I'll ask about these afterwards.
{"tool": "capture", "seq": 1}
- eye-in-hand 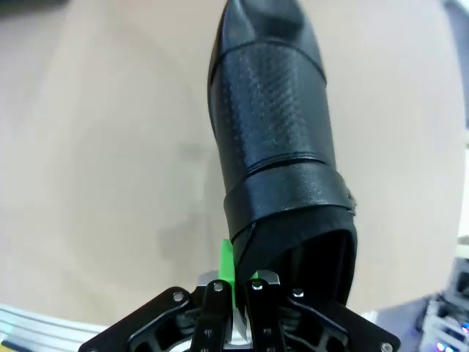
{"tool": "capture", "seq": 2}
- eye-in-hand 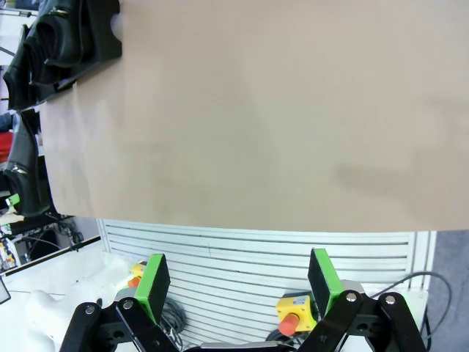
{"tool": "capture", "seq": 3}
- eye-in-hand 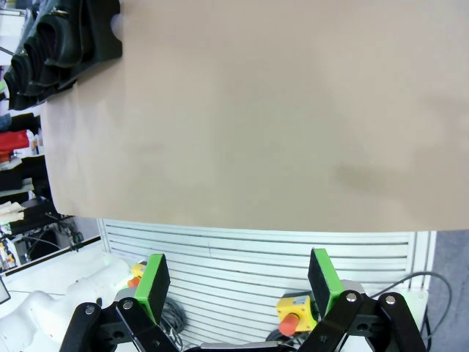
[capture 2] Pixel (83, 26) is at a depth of 418 mm.
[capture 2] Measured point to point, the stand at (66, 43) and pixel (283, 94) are 424 mm apart.
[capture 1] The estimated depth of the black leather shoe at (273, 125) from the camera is 135 mm.
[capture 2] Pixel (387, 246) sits 459 mm from the camera.
